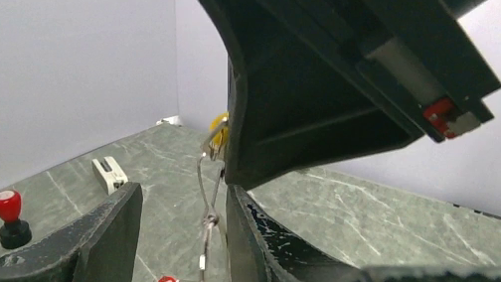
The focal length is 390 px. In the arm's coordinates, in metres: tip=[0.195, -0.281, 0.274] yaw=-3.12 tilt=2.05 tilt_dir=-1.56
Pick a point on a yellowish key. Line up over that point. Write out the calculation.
Yellowish key: pixel (220, 130)
Spot straight below the gripper: below the image
Offset right in the image ~ 0.007 m
Offset up in the image ~ 0.015 m
Image right, in the arm's axes = (cos(yaw), sin(yaw)) = (cos(-3.12), sin(-3.12)) = (-1.000, -0.022)
Image up, in the arm's axes = (-sin(yaw), cos(yaw)) = (0.022, -1.000)
Move = offset right * image right + offset up * image up = 0.007 * (-1.000, -0.022) + 0.015 * (0.022, -1.000) = (-0.007, -0.015) m
New position = tip + move = (0.195, -0.281) + (-0.007, -0.015) = (0.188, -0.296) m
Length of the move = sqrt((-0.007)**2 + (-0.015)**2) = 0.017 m
Lined up before the move (within 0.02 m)? 0.017 < 0.02, so yes
